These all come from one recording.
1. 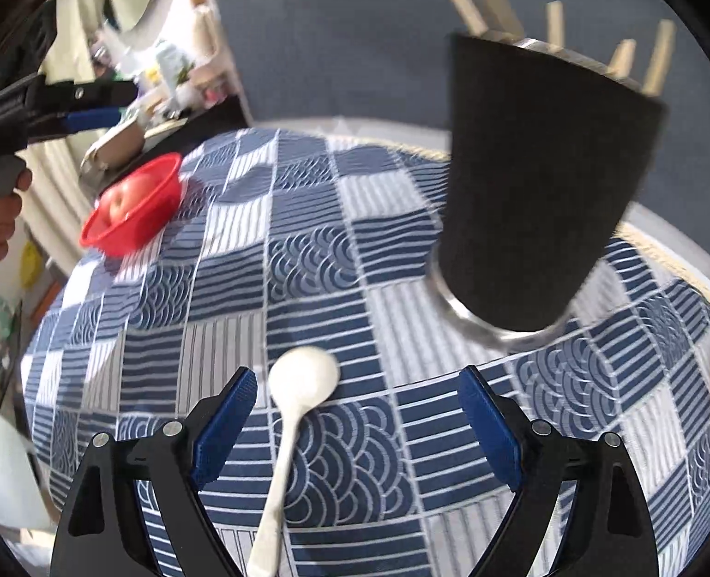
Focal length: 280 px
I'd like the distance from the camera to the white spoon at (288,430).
13.9 centimetres
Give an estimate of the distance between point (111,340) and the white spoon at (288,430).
21.0 centimetres
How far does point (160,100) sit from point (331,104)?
49.9 centimetres
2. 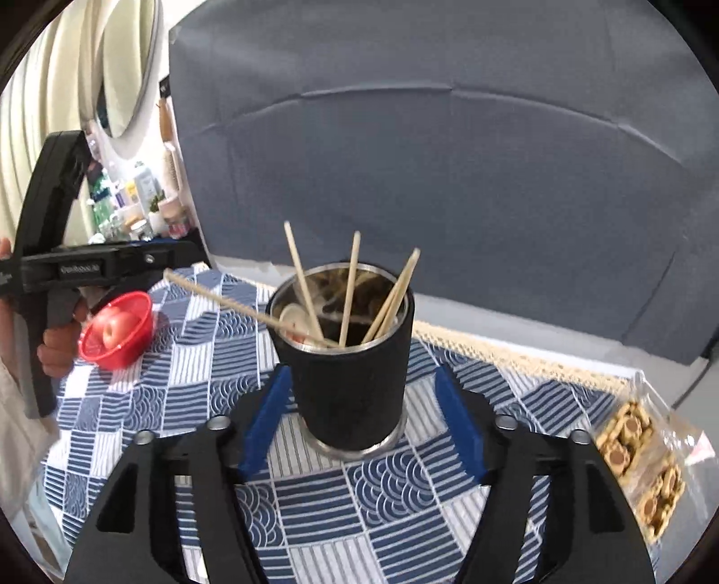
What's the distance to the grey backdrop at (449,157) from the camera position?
29.3 centimetres
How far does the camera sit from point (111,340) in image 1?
19.7 centimetres
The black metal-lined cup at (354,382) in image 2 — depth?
17.3 centimetres
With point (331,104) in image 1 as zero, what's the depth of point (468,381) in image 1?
-29.2 centimetres
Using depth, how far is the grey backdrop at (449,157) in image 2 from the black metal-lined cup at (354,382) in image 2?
28.0 centimetres
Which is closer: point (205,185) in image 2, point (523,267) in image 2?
point (523,267) in image 2
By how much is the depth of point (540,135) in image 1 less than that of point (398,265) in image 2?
35.3 centimetres
